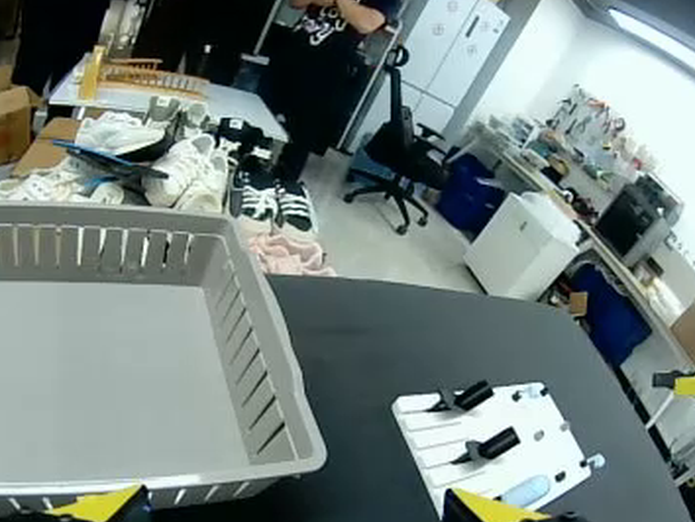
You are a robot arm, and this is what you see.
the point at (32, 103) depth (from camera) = 109 cm
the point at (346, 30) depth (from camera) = 157 cm
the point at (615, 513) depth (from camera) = 42 cm
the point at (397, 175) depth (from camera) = 277 cm
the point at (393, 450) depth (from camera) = 34 cm
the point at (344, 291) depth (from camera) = 50 cm
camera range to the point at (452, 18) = 293 cm
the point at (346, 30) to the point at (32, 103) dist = 125 cm
